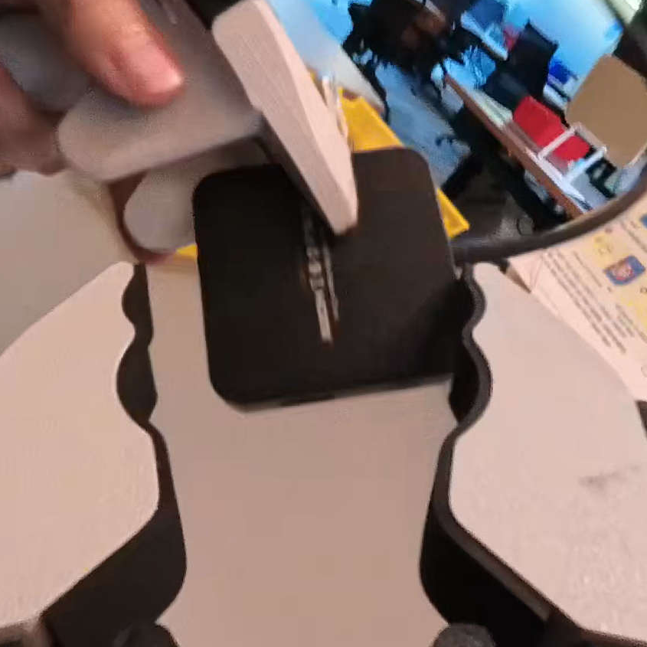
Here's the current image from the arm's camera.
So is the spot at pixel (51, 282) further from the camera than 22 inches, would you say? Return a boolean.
false
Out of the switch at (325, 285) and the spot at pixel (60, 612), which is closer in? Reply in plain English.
Between the switch at (325, 285) and the spot at pixel (60, 612), the one that comes first in depth is the spot at pixel (60, 612).
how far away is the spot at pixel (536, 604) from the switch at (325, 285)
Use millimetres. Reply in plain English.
Between the switch at (325, 285) and the spot at pixel (536, 604), the distance is 90 millimetres.
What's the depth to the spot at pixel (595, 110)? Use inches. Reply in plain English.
In camera coordinates, the spot at pixel (595, 110) has a depth of 78.8 inches.
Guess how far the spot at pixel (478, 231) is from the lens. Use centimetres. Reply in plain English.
The camera sees the spot at pixel (478, 231) at a depth of 298.7 centimetres.
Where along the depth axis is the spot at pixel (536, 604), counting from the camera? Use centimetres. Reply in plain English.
Measured from the camera, the spot at pixel (536, 604) is 6.6 centimetres away.
